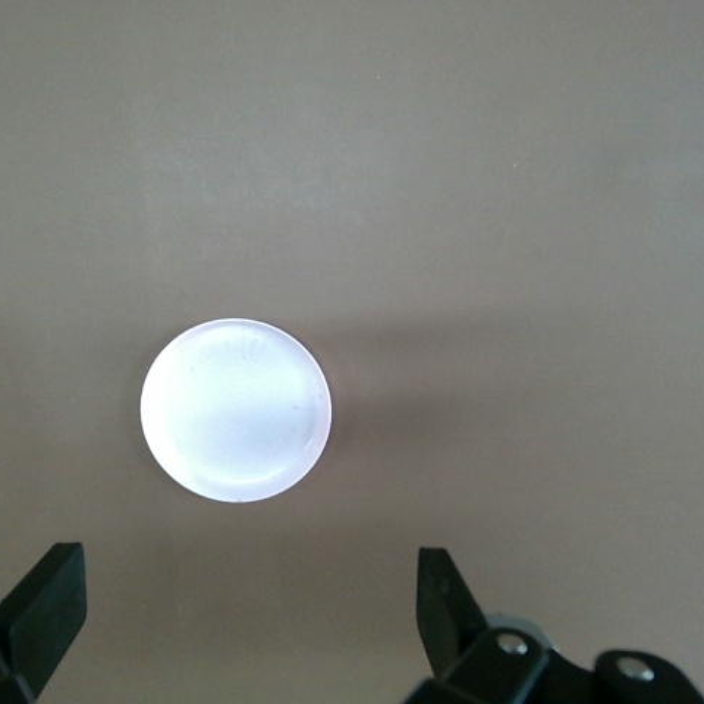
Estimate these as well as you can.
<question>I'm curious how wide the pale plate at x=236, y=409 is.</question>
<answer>18.7 cm</answer>
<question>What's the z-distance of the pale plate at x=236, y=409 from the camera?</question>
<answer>56.9 cm</answer>
